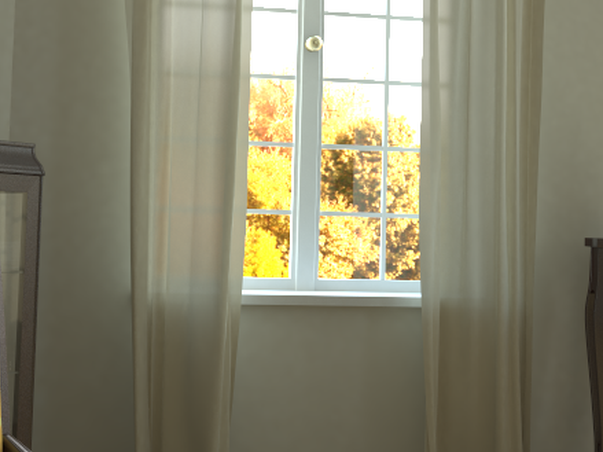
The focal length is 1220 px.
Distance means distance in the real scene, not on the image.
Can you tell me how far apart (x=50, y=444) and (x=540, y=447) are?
6.55 ft

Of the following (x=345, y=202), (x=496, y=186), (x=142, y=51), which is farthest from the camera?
(x=345, y=202)

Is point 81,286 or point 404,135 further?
point 404,135

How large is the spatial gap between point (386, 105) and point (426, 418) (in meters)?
1.37

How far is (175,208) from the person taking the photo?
15.2ft

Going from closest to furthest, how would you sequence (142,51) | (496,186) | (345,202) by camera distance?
(142,51), (496,186), (345,202)

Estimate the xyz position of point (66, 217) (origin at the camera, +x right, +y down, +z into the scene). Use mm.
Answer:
(-909, -32, 4702)

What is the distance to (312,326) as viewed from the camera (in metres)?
4.92

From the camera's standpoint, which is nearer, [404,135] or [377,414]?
[377,414]

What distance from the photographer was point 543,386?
16.9 ft

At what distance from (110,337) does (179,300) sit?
332 mm

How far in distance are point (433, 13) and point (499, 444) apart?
1722 mm

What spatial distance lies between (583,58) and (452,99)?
690 mm

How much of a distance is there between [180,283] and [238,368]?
0.46 meters

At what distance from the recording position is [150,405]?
15.2 ft

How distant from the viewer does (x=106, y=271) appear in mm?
4738

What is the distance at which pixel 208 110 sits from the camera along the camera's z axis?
4.60 metres

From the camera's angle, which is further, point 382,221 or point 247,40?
point 382,221

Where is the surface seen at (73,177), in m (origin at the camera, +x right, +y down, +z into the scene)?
(-0.89, -0.19, 4.71)

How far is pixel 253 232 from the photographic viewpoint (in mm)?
5191

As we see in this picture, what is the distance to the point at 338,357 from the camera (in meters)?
4.95

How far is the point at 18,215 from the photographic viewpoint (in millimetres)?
3956

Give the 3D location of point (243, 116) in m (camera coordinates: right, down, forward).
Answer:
(-0.22, -0.42, 4.68)
